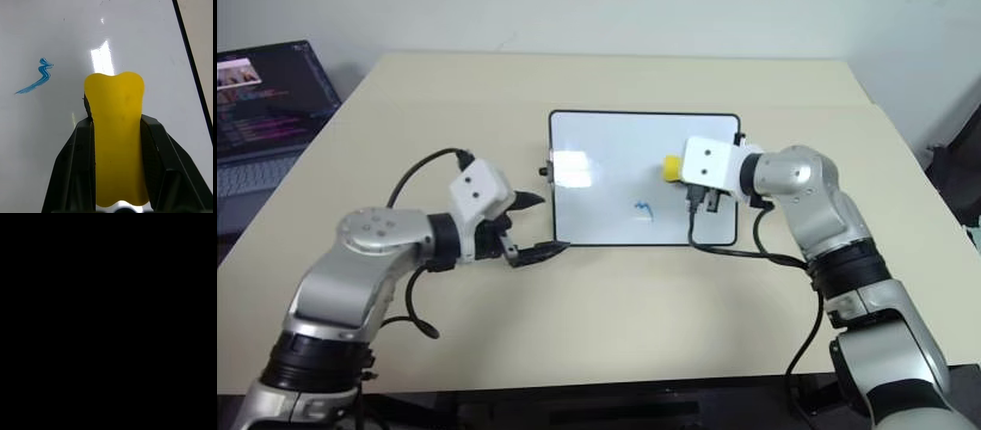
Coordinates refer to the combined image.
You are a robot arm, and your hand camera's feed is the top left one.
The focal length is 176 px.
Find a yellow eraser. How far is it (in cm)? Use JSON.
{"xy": [116, 133], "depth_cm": 8.5}
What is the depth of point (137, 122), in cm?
8.8
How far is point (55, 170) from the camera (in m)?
0.062
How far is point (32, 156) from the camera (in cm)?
13.9
